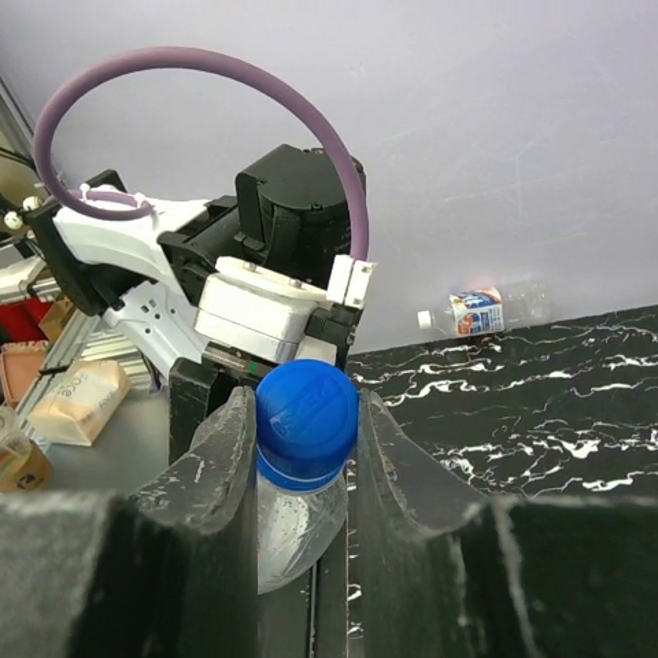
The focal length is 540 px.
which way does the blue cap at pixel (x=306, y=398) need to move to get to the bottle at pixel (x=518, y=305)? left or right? right
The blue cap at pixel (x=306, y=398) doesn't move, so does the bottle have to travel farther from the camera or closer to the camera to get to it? closer
